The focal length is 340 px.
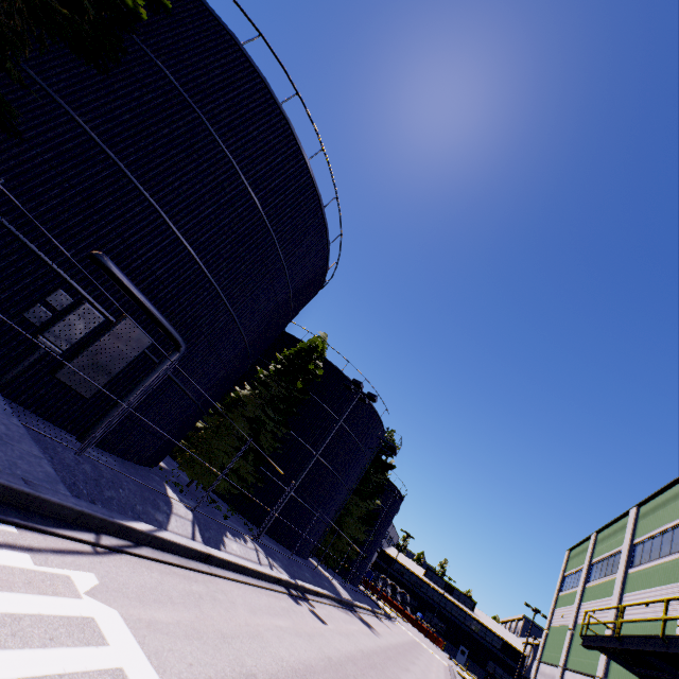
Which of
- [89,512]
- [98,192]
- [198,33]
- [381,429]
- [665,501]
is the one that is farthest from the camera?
[381,429]

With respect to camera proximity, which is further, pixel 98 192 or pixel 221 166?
pixel 221 166

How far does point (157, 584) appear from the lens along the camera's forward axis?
5.68 m

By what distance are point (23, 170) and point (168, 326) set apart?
4.95 metres

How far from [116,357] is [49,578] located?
6.98m

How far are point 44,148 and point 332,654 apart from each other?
50.3 feet

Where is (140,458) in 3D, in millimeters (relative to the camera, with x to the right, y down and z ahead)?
(-7384, 4430, 12602)

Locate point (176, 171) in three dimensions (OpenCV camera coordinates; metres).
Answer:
(-4.97, -5.13, 10.35)

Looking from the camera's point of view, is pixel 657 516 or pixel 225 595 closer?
pixel 225 595

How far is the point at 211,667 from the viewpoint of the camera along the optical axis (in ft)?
15.2

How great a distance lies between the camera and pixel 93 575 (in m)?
4.58

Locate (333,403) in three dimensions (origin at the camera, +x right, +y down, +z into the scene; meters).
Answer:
(-0.45, 5.00, 26.47)

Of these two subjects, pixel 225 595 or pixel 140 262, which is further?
pixel 140 262

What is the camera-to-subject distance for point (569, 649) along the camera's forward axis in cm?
2428

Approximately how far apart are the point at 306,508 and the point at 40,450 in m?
20.8

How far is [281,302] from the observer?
15617 millimetres

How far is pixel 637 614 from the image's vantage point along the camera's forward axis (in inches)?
688

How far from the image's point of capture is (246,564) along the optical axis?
32.6 feet

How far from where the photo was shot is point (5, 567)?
3574 millimetres

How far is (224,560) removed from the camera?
8883 mm

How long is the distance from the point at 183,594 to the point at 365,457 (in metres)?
25.1

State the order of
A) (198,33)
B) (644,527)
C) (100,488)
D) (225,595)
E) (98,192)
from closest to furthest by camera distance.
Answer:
(225,595) → (100,488) → (98,192) → (198,33) → (644,527)

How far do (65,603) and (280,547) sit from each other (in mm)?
20962
